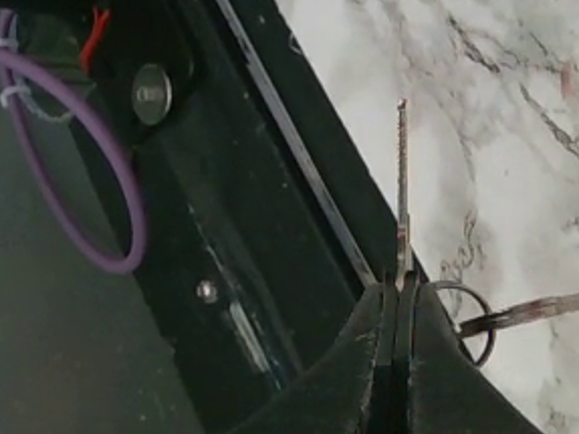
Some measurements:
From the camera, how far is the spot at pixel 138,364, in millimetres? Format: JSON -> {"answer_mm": 446}
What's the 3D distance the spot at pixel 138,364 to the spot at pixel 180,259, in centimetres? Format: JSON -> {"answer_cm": 7.2}
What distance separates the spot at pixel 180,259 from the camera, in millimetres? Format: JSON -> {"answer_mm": 411}
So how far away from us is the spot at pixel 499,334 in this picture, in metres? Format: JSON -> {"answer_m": 0.287}
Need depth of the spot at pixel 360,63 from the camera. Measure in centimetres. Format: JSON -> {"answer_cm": 32.2}
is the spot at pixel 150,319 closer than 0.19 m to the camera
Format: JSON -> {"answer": false}
